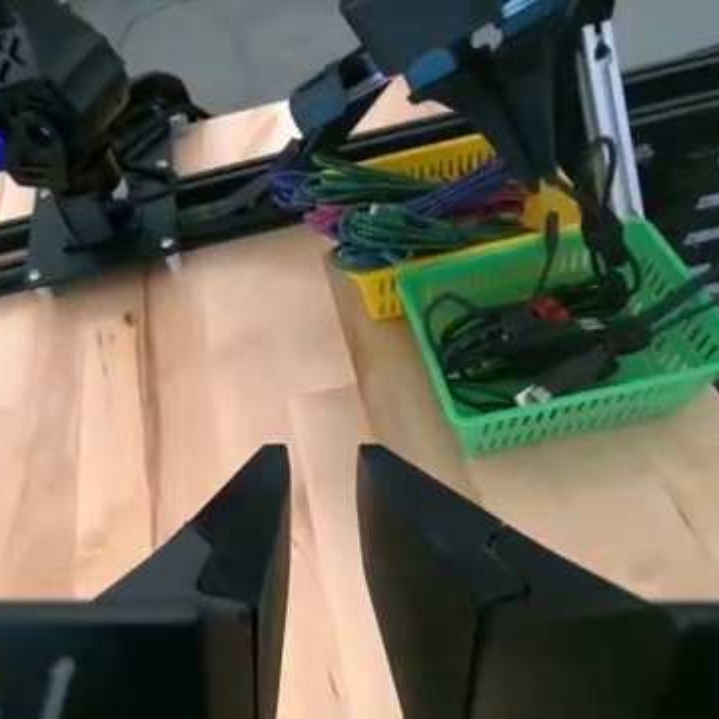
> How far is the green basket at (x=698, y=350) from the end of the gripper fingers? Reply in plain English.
Approximately 31.1 cm.
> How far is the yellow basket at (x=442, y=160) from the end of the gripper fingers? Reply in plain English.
Approximately 40.2 cm.
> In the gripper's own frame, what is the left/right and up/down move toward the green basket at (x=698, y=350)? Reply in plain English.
Shift 21.3 cm to the right and 5.1 cm down.
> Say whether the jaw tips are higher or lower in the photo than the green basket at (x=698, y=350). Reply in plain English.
The jaw tips are lower in the photo.
